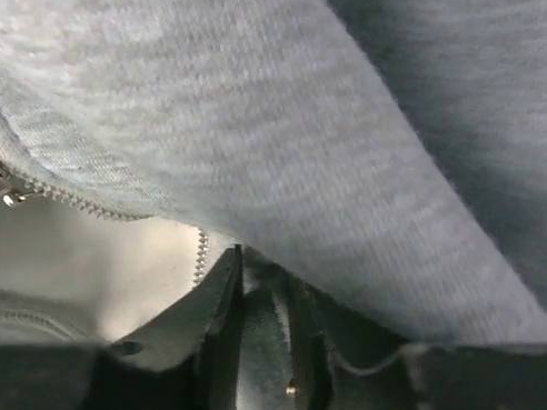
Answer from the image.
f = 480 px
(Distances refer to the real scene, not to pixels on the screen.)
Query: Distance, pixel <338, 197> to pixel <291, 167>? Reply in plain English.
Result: Just about 10 mm.
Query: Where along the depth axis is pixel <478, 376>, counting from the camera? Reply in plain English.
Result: I'd estimate 33 mm.
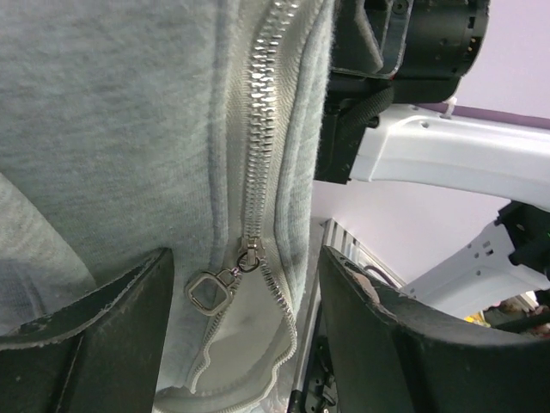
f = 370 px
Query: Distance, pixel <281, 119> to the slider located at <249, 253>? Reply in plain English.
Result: Just about 53 mm.
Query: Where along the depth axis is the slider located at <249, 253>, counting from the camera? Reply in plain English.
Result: I'd estimate 136 mm.
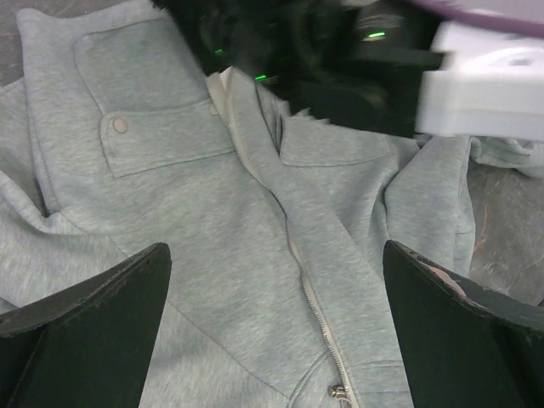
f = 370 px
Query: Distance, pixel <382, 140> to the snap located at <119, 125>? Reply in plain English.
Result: Just about 332 mm.
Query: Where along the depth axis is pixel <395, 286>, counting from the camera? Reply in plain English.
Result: I'd estimate 131 mm.
